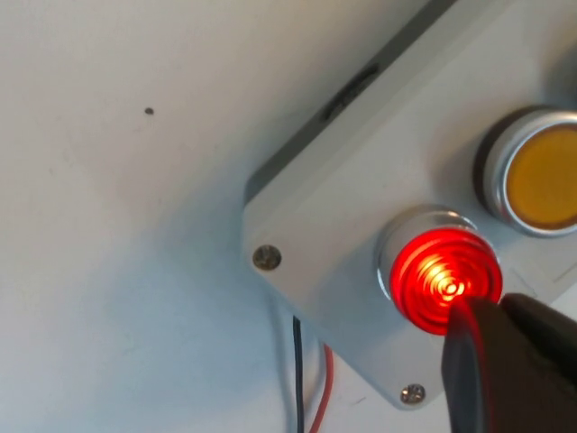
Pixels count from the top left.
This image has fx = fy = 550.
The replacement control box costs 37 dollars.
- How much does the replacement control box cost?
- It costs 37 dollars.
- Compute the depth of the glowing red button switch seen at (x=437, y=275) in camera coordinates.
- Roughly 134 mm.
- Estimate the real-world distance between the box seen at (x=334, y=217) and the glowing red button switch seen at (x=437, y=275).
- Roughly 30 mm.
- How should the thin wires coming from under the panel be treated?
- gently, without pulling them
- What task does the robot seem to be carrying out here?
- pressing a button
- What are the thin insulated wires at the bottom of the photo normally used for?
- They carry electrical power or signals.
